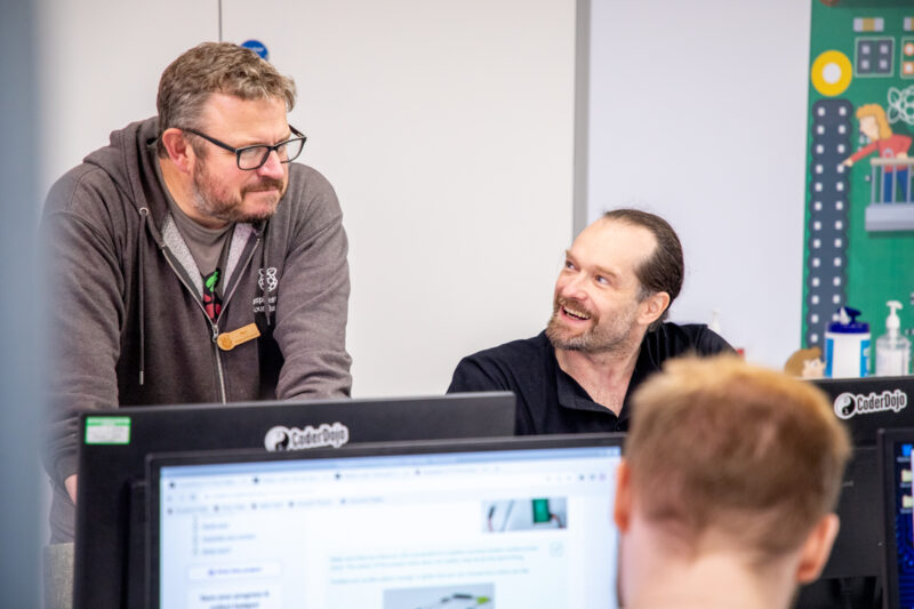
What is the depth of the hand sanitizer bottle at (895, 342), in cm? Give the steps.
Endpoints: (892, 300), (892, 376)
Real span: about 18.1 cm
Apparent span = 376 - 300 = 76 px
Focal length: about 1950 px
Depth = focal length * real span / apparent span = 1950 * 18.1 / 76 = 464.4 cm
